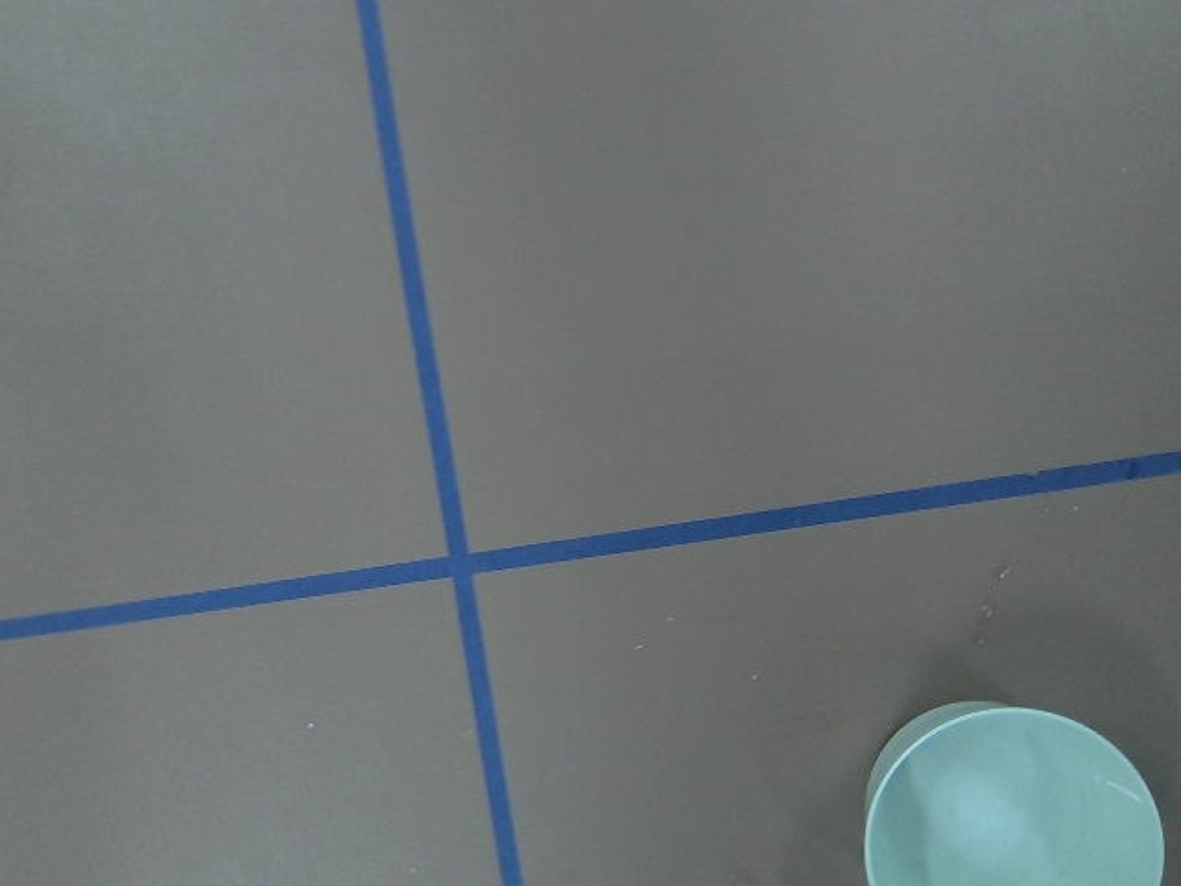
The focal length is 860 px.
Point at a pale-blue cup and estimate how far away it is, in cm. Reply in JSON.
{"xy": [990, 794], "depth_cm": 39.7}
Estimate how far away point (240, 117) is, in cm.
41.4
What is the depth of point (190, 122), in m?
0.416
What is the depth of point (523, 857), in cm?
41.5
